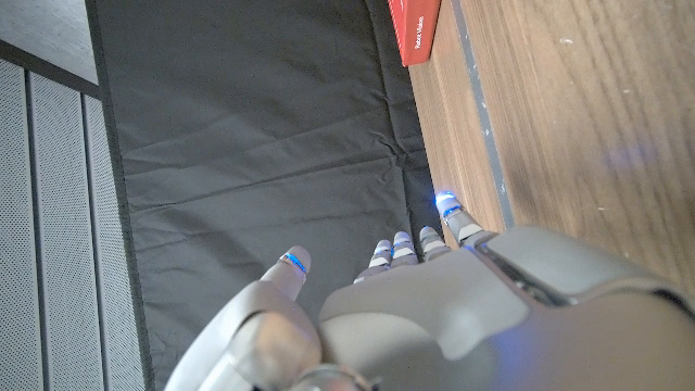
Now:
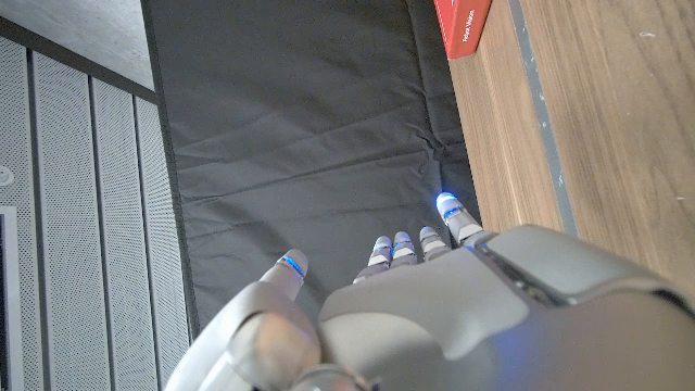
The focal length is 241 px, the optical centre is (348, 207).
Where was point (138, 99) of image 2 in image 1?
[88, 98]
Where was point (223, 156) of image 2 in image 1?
[177, 161]
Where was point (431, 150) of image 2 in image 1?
[394, 157]
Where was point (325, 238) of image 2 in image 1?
[288, 247]
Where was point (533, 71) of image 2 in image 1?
[476, 78]
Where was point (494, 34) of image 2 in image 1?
[443, 41]
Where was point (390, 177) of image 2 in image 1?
[354, 184]
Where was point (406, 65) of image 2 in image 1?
[369, 71]
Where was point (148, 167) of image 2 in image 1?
[99, 172]
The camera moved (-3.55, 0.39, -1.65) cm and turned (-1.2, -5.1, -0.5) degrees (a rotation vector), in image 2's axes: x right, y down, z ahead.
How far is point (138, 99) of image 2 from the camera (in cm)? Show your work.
Match in image 1: (88, 98)
Lens distortion: small, but non-square pixels can throw off triangulation
Depth by eye ≈ 145.0 cm
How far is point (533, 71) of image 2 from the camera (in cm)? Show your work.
Match in image 1: (476, 78)
Lens distortion: small, but non-square pixels can throw off triangulation
Depth by eye ≈ 23.0 cm
